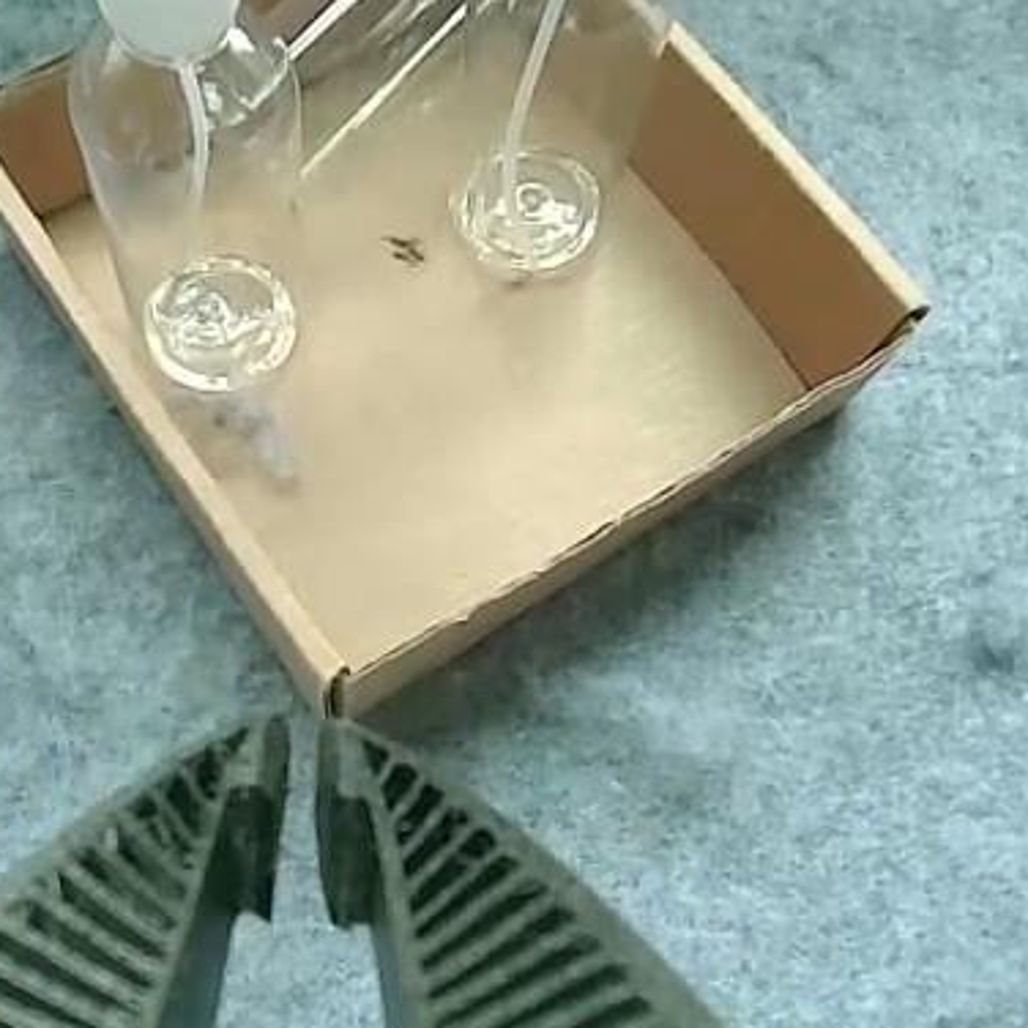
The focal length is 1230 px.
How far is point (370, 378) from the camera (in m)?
0.292
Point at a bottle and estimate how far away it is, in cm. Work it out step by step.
Location: (184, 105)
Edge pixels: (77, 132), (299, 132)
Size in the image = 299 - 77 = 222 px
Real size ~ 3.9 cm
Distance from the camera = focal length * real size / size in the image = 1230 * 3.9 / 222 = 21.6 cm
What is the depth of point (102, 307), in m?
0.296
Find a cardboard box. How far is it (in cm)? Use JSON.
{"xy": [488, 433], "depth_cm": 28.8}
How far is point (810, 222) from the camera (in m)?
0.271
